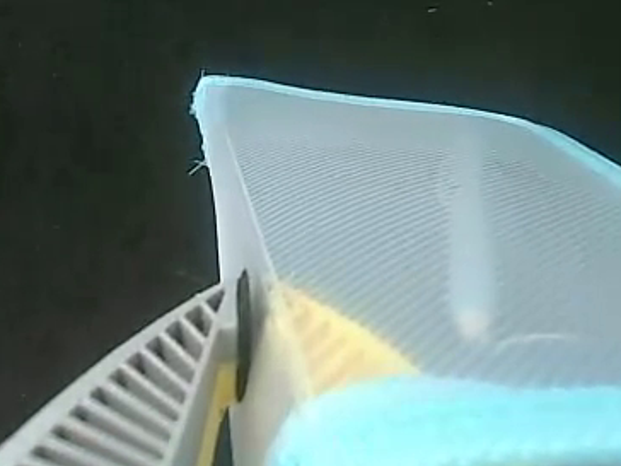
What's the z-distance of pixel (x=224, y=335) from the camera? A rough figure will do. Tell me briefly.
Around 0.13 m.
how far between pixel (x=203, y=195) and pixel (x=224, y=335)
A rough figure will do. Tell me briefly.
Approximately 0.20 m.
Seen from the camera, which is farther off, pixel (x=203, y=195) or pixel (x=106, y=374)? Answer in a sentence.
Pixel (x=203, y=195) sits farther back.
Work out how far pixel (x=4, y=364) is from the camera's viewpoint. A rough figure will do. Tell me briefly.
Roughly 0.30 m from the viewpoint.
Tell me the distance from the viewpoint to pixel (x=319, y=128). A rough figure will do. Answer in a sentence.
The camera is 0.28 m from pixel (x=319, y=128).
